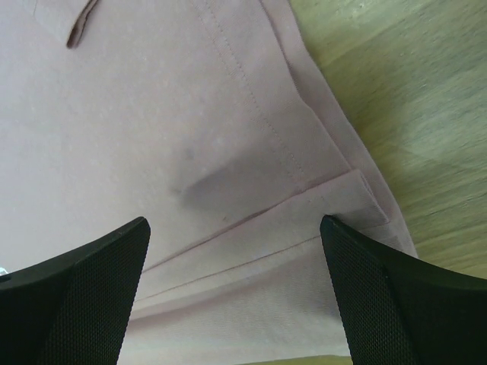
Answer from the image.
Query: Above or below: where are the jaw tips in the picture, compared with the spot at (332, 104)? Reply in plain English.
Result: In the picture, the jaw tips are below the spot at (332, 104).
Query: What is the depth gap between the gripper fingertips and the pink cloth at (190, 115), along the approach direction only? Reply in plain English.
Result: Along the gripper's pointing direction, the pink cloth at (190, 115) lies ahead of the fingertips by 4.0 cm.
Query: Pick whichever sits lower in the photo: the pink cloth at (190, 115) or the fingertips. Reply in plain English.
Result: In the photo, the fingertips appear lower than the pink cloth at (190, 115).
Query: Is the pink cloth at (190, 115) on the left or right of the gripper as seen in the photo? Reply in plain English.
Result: To grasp the pink cloth at (190, 115), the jaws have to slide left.
